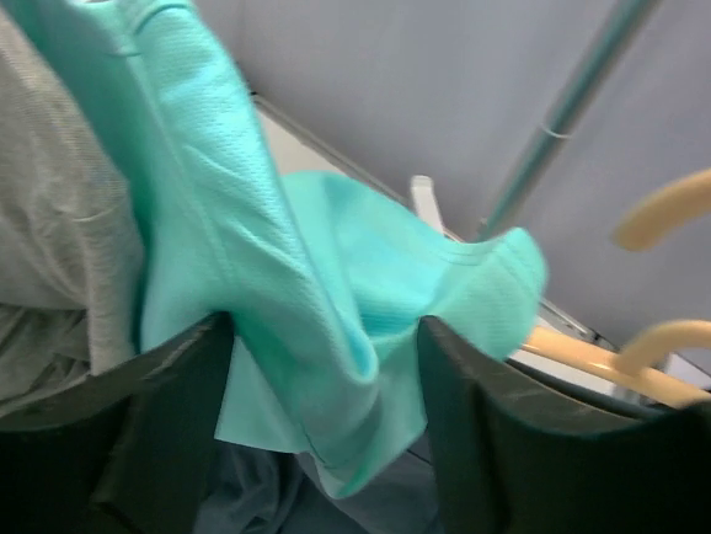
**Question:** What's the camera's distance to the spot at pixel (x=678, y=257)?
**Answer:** Roughly 54.1 cm.

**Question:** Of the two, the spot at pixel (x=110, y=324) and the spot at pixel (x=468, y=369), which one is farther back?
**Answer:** It's the spot at pixel (x=110, y=324).

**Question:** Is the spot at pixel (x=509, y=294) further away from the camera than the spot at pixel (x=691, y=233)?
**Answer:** no

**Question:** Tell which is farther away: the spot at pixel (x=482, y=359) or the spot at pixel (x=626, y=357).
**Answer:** Looks like the spot at pixel (x=626, y=357).

